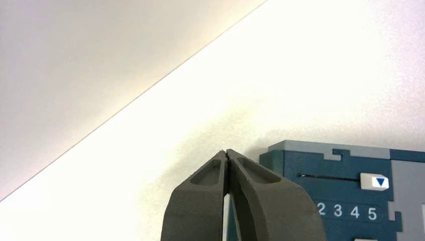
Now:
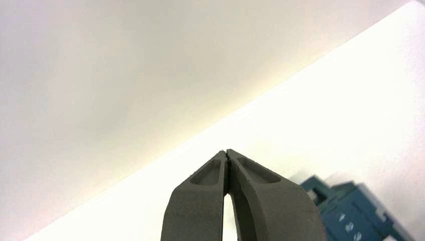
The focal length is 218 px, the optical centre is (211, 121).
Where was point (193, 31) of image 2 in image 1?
out of view
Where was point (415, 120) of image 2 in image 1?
[394, 86]
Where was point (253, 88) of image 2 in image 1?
[161, 56]
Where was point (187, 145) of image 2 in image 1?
[72, 155]
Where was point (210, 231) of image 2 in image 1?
on the gripper
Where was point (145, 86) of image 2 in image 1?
out of view
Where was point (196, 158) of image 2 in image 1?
[86, 175]
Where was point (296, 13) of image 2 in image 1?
out of view
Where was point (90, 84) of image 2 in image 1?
out of view
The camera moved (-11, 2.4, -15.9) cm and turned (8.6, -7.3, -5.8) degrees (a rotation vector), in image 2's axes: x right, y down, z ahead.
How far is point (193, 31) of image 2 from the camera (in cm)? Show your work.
Same point in image 1: out of view, so can't triangulate
Depth ≈ 26.8 cm
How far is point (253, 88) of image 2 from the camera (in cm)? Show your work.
Same point in image 1: (161, 56)
Lens distortion: small
Without the rotation = (161, 56) rotated by (-8.6, 7.3, 5.8) degrees = (196, 88)
Parallax in x = 196 - 253 = -57 px
Pixels from centre = 196 - 211 = -15 px
Depth = (focal length * move right - pixels from centre * move ahead) / parallax = (218 * (-11) - (-15) * (-15.9)) / (-57) = (-2398 - 238.5) / (-57) = -2636.5 / (-57) = 46.3 cm
